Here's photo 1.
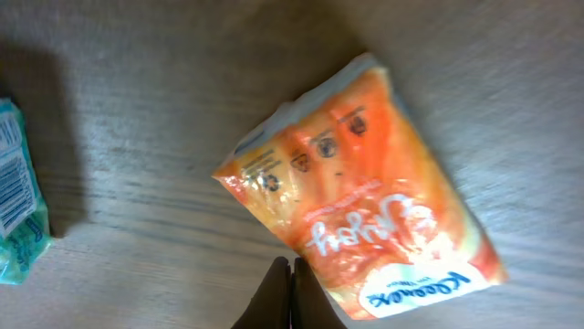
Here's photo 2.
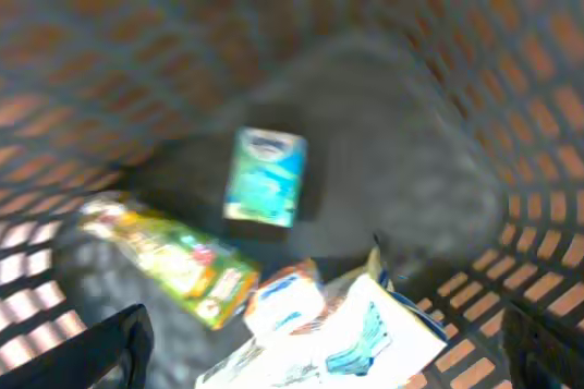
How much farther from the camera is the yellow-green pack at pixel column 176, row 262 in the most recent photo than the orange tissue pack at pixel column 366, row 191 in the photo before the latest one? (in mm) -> 204 millimetres
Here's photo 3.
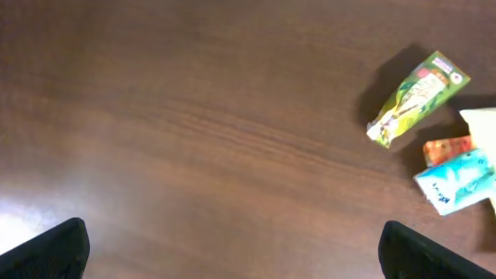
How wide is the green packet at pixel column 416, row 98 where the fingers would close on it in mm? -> 49 millimetres
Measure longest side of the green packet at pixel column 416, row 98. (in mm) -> 144 millimetres
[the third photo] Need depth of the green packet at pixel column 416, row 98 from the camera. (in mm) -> 375 millimetres
